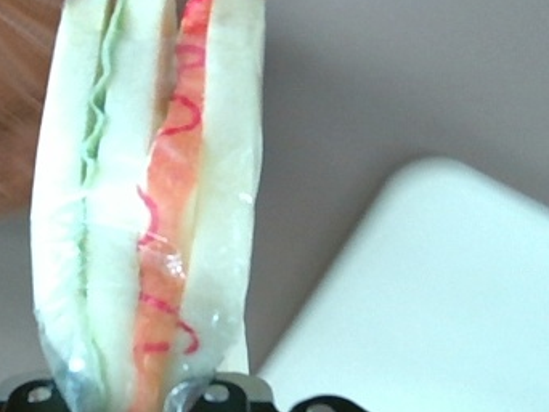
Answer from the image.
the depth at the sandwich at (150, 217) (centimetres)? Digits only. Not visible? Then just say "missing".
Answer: 11.7
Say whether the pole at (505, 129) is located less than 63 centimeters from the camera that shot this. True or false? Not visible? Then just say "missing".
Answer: missing
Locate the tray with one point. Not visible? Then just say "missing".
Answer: (511, 347)
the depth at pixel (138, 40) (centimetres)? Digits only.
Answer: 13.4
